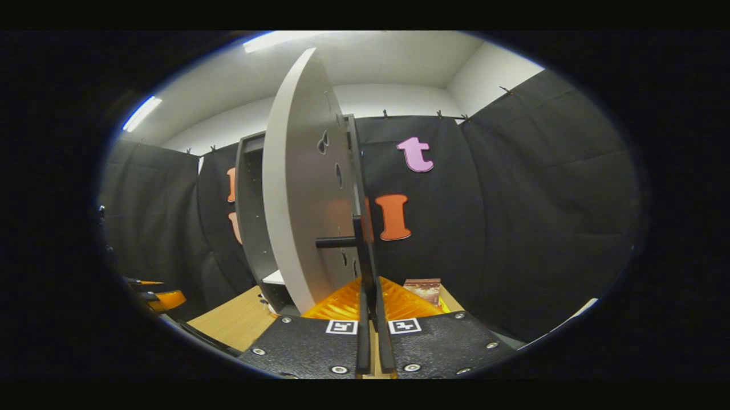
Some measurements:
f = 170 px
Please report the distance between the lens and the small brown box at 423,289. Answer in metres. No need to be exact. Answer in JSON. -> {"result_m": 0.51}
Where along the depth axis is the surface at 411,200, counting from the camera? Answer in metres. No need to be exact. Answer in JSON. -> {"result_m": 0.84}
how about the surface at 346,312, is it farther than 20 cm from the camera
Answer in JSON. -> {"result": false}
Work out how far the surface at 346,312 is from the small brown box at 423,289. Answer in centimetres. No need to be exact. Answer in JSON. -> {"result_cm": 51}
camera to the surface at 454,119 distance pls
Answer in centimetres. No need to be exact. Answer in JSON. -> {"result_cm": 79}
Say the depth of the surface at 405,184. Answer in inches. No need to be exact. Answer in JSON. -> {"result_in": 33}
